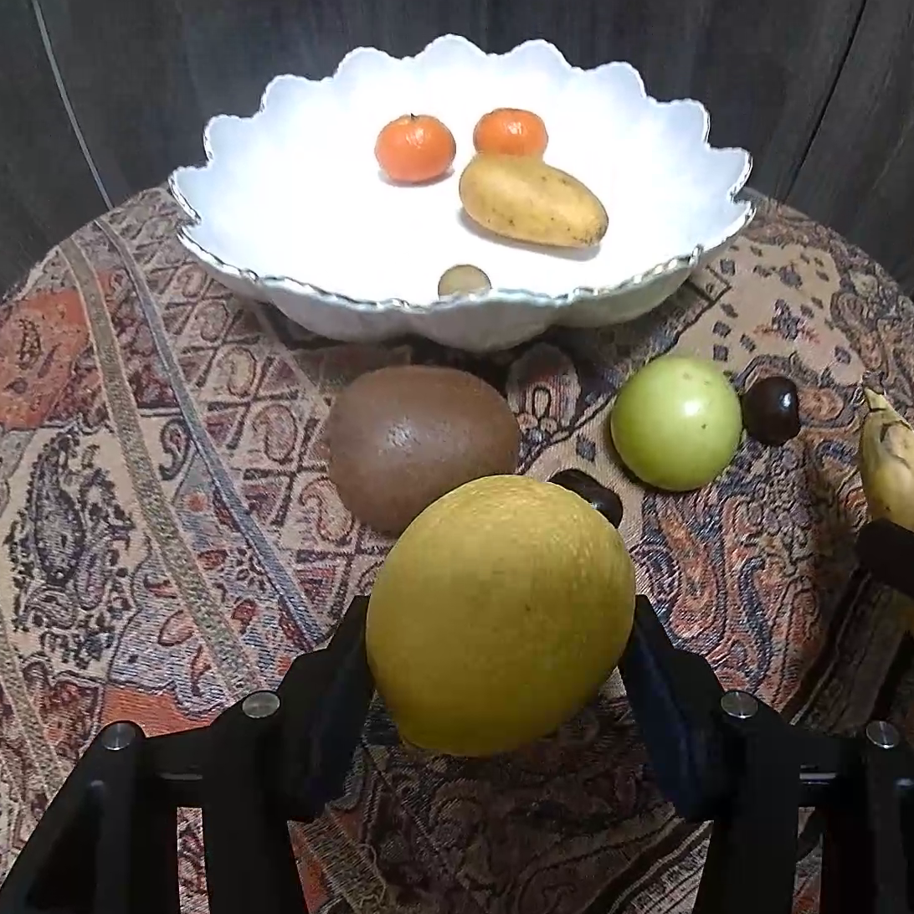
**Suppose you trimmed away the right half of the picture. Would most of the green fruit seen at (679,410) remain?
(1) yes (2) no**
(2)

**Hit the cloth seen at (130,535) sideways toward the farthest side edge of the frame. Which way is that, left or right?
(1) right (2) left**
(1)

